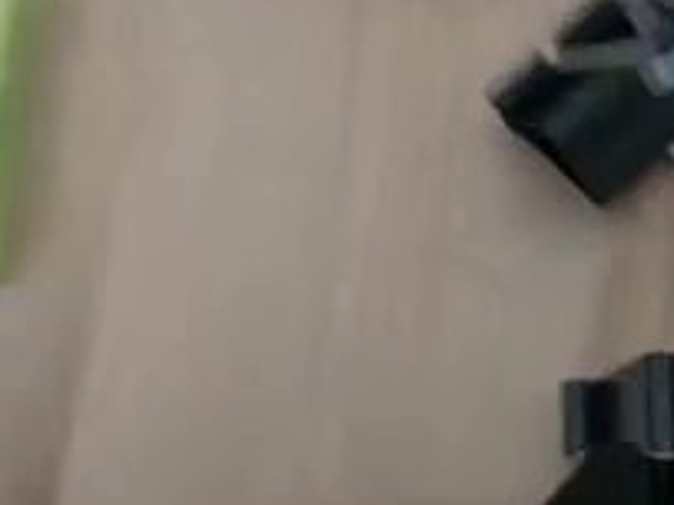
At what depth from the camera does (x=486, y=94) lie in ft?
0.459

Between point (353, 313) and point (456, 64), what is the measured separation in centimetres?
3.5

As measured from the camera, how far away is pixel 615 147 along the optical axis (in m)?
0.125

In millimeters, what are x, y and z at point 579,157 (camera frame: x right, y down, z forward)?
(29, -11, 126)

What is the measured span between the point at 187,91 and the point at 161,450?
0.161 ft

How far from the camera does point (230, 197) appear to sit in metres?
0.150

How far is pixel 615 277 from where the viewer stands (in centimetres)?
12.8

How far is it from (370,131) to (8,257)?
5.3cm

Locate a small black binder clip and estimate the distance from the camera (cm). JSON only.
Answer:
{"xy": [639, 403], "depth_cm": 11.3}

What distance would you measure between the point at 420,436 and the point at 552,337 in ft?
0.066

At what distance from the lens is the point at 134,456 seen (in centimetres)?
14.4

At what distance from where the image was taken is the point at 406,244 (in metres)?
0.139

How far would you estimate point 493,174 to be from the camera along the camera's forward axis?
0.137m

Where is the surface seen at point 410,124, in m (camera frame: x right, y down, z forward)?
(0.010, -0.017, 0.143)

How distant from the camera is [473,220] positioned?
13.6cm
